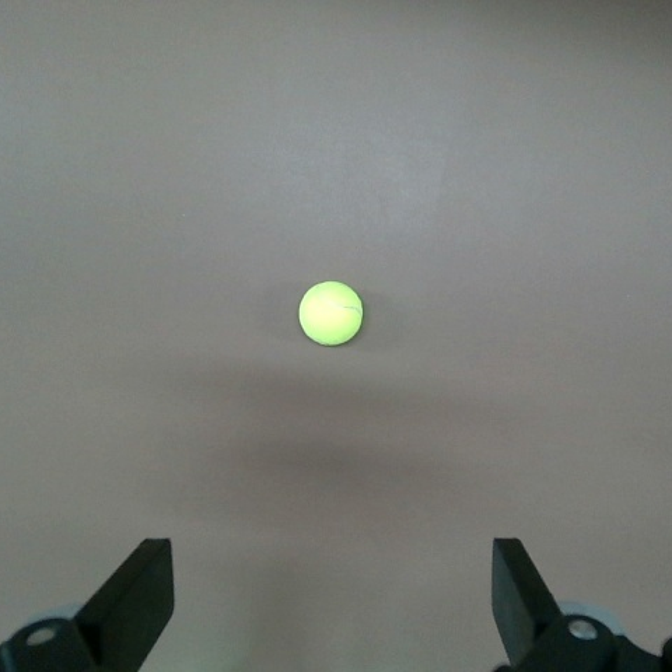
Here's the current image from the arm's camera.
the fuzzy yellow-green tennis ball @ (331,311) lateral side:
Left.
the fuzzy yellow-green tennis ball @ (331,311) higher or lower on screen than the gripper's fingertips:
Higher.
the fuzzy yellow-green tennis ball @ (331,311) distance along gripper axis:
38.6 cm.
